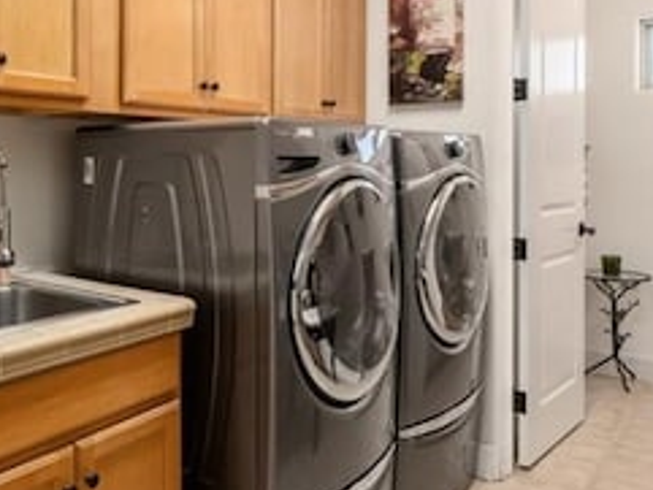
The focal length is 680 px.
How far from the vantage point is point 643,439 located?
3681 millimetres

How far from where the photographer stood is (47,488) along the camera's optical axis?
1.37 meters

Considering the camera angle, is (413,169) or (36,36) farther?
(413,169)

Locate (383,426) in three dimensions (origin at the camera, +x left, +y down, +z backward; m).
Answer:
(-0.14, 0.56, -2.32)

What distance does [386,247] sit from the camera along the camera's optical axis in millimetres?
2234

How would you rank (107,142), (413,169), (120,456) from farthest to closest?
(413,169) → (107,142) → (120,456)

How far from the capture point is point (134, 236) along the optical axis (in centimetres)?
196

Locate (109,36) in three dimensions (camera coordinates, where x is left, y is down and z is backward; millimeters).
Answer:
(624, -602, -1831)

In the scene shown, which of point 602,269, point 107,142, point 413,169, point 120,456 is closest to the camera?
point 120,456

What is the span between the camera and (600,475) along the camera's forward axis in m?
3.25

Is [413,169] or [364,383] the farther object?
[413,169]

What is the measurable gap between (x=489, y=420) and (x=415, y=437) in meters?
0.65

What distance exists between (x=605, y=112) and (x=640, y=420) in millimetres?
1855

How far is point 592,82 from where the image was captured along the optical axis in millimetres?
4719

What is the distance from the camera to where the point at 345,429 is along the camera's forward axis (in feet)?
6.73

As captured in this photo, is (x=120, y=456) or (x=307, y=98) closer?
(x=120, y=456)

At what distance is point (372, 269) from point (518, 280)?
120cm

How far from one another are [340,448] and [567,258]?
1886 mm

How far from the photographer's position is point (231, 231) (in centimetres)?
179

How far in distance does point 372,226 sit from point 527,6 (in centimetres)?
147

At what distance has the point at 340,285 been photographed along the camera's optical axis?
1989 mm

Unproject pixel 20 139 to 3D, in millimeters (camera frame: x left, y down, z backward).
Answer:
(987, -338, -2020)

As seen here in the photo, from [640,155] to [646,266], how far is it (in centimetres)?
66
